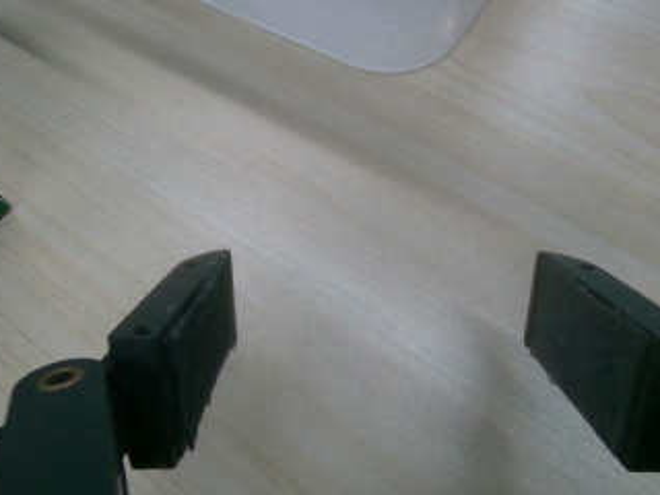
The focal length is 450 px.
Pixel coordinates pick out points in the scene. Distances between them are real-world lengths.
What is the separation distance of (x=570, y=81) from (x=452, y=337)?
122 millimetres

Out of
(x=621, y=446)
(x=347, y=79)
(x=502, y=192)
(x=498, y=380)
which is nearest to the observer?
(x=621, y=446)

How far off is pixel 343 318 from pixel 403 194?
0.168 feet

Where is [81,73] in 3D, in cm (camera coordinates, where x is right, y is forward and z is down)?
(-10.7, 19.4, -7.5)

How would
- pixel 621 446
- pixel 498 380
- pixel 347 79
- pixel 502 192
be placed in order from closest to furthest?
pixel 621 446
pixel 498 380
pixel 502 192
pixel 347 79

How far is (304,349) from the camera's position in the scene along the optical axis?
0.141 metres

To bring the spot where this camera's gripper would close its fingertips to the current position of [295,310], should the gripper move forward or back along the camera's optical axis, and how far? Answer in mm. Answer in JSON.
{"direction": "forward", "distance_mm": 35}

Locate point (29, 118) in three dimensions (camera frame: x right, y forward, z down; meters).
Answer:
(-0.122, 0.184, -0.053)

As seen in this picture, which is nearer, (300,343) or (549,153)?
(300,343)

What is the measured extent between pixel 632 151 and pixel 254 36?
163mm

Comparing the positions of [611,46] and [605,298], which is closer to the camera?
[605,298]

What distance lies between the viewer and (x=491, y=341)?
14.0 cm

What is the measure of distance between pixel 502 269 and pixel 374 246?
44 millimetres

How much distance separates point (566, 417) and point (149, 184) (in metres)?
0.160

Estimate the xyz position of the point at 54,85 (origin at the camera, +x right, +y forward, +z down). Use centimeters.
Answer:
(-11.6, 19.1, -6.9)

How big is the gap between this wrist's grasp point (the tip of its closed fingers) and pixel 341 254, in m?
0.043

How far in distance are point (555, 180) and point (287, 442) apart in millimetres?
130

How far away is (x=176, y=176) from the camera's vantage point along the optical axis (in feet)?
0.558

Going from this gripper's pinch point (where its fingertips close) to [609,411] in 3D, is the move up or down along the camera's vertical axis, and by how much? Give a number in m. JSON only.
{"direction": "down", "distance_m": 0.021}

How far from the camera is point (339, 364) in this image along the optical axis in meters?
0.139

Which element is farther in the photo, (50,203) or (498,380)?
(50,203)

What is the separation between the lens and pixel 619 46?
0.190 m

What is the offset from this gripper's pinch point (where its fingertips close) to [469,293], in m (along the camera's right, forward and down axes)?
(0.035, 0.035, 0.009)

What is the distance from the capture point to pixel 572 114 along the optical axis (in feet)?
0.577

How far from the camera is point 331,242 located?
15.7cm

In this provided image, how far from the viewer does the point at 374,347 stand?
0.462 ft

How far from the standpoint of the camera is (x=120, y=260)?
0.156 metres
